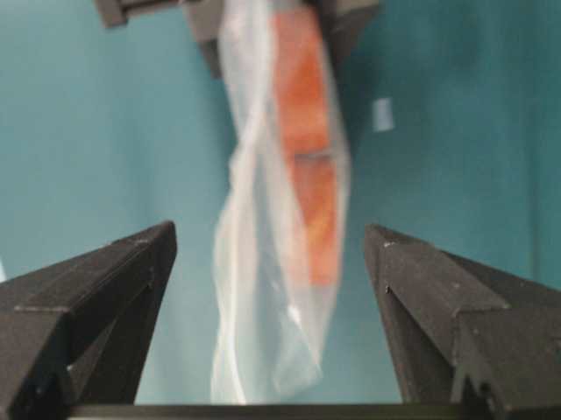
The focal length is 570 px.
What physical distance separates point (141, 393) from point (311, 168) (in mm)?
239

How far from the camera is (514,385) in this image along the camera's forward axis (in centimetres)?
7.7

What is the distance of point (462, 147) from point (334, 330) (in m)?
0.15

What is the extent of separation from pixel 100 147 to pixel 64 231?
0.06m

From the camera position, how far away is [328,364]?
393 millimetres

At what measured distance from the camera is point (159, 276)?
140mm

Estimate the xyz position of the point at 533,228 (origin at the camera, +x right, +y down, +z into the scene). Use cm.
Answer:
(16.6, 0.7, 36.9)

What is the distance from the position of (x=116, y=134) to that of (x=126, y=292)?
24.7 cm

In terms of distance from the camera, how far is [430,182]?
1.178ft

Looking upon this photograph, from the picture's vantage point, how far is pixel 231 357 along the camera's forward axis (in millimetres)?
178

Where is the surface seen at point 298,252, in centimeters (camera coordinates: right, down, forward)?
(0.8, 1.3, 21.9)

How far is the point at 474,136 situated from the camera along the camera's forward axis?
35.1cm

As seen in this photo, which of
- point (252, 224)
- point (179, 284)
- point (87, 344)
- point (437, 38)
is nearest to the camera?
point (87, 344)

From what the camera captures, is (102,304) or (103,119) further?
(103,119)

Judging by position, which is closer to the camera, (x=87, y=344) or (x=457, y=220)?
(x=87, y=344)

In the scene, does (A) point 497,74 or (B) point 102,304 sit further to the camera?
(A) point 497,74

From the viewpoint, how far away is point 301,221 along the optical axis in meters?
0.22

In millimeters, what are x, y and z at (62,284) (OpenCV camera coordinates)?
(-39, 12, 104)

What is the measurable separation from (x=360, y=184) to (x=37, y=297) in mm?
279

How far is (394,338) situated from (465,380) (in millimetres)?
40

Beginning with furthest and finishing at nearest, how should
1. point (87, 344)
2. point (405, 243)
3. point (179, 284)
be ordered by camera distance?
point (179, 284) > point (405, 243) > point (87, 344)

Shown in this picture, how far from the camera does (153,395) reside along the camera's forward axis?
0.40 m

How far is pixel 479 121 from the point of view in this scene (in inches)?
13.73
